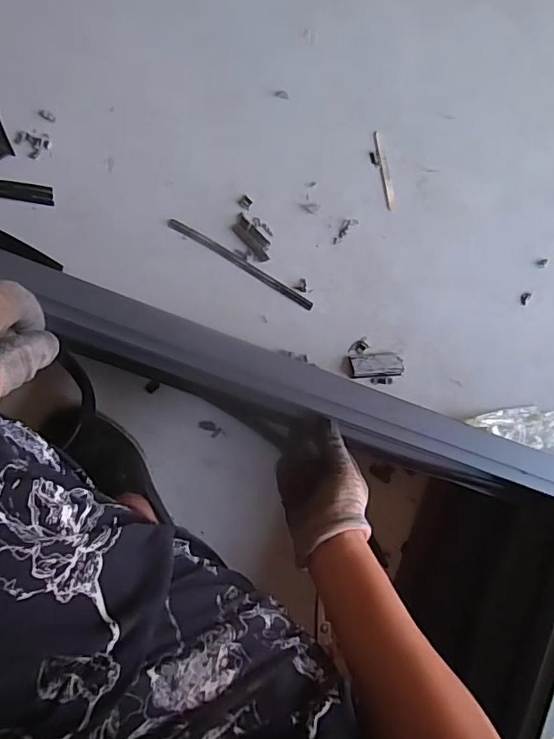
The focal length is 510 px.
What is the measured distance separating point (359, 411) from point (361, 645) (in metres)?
0.202

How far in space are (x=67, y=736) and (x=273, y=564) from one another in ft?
1.336

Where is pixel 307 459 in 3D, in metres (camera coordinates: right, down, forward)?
(0.029, 0.095, 0.530)

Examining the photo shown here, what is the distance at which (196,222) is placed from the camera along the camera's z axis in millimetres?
675

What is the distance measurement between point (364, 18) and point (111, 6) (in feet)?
1.143

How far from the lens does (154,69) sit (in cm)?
66.5

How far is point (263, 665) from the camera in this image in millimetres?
340

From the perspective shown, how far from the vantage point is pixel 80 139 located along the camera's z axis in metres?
0.641

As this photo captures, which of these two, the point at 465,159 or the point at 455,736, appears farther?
the point at 465,159

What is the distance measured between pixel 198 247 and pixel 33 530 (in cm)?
48.9

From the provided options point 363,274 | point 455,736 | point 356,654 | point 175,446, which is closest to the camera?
point 455,736

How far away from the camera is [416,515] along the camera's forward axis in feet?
2.428

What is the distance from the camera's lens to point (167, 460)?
25.88 inches

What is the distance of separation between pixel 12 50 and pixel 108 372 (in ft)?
1.386

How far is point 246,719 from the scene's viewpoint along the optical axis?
1.053 feet

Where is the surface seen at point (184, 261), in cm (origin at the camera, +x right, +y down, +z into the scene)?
(-12.7, -14.4, 67.4)

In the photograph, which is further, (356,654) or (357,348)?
(357,348)

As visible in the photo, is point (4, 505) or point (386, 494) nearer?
point (4, 505)

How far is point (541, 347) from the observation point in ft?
2.647

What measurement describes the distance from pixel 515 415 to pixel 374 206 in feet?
1.226

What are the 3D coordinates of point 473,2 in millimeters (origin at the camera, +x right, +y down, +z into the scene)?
(284, -538, 774)

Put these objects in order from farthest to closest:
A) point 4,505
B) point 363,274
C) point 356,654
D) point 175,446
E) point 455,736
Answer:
point 363,274
point 175,446
point 356,654
point 455,736
point 4,505

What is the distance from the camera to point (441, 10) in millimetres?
764
